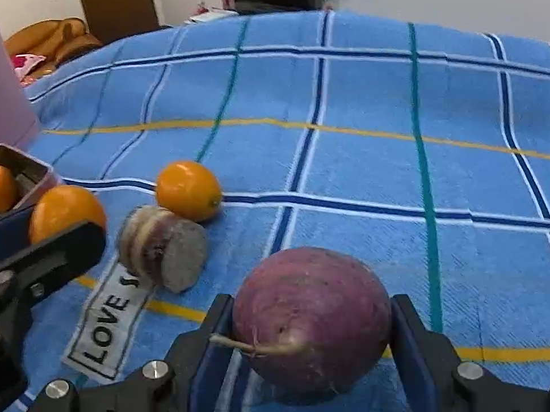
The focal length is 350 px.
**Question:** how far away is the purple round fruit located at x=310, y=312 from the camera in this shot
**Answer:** 9.1 cm

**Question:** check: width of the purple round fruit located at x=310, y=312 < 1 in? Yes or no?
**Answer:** No

